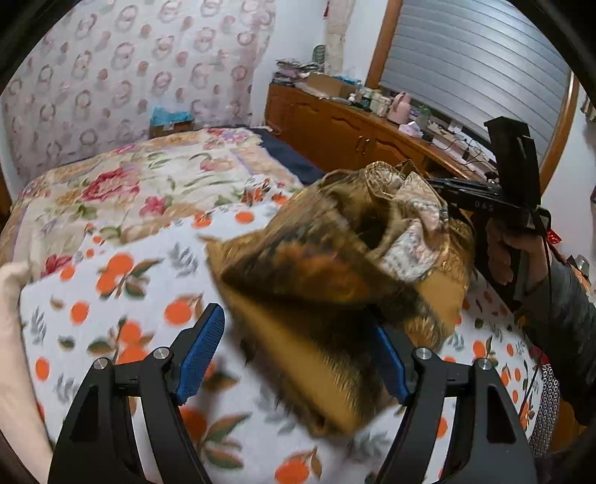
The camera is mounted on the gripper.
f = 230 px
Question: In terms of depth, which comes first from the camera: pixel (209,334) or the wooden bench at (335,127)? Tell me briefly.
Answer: Pixel (209,334), I think.

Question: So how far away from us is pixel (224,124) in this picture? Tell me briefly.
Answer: 1.63 meters or so.

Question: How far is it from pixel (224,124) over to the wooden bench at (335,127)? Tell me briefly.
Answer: Best guess: 0.92 meters.

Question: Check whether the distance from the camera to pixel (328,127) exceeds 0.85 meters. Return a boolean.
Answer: true

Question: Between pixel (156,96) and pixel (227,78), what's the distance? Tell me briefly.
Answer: Somewhere around 0.56 meters.

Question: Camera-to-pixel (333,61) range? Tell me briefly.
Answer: Close to 1.38 meters.

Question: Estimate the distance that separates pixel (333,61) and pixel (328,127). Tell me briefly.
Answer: Just about 0.73 meters.

